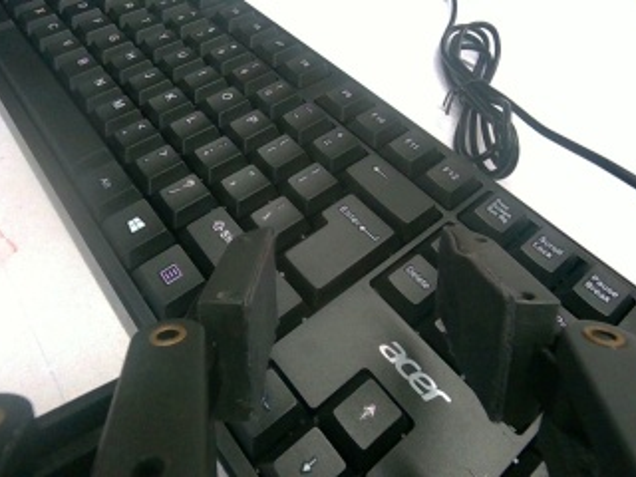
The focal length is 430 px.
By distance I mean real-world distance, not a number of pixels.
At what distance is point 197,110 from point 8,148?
86 mm

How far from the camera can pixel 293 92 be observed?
181 millimetres

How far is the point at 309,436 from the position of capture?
10.7 cm

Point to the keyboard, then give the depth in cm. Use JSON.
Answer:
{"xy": [197, 120], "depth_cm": 17.0}

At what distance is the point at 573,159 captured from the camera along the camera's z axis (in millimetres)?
194

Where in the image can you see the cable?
[483,110]

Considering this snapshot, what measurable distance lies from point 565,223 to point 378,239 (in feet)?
0.29

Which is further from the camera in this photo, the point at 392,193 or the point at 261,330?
the point at 392,193

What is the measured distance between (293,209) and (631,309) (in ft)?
0.36

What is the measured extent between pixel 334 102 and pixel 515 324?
0.426 feet

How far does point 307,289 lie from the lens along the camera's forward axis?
0.433ft

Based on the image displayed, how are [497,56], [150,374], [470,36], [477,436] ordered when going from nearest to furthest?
1. [150,374]
2. [477,436]
3. [497,56]
4. [470,36]

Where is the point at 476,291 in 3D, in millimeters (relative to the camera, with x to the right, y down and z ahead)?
(30, 10, 81)

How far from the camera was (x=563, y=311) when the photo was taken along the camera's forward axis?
0.429 feet

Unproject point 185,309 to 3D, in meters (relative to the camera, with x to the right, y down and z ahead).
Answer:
(-0.040, 0.021, 0.130)

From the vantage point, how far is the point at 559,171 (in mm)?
190

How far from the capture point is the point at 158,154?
0.16 m

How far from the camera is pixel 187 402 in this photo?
5.6cm

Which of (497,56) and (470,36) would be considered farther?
(470,36)
